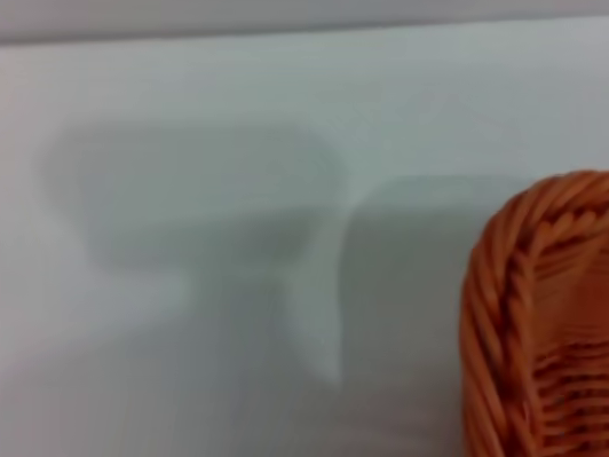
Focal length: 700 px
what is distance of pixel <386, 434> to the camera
0.264 m

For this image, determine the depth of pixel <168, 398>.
0.260 m

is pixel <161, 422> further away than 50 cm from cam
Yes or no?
no

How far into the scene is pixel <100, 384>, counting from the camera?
0.260 m

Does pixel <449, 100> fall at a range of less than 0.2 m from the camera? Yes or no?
no

